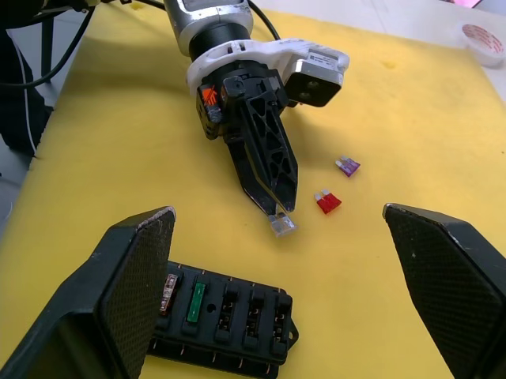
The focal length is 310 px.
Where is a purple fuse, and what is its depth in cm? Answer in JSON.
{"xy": [346, 165], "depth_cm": 28.4}
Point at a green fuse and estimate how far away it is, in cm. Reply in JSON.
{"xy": [199, 291], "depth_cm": 16.6}
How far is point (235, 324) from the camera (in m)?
0.169
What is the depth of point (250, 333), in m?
0.168
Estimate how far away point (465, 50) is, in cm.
48.7
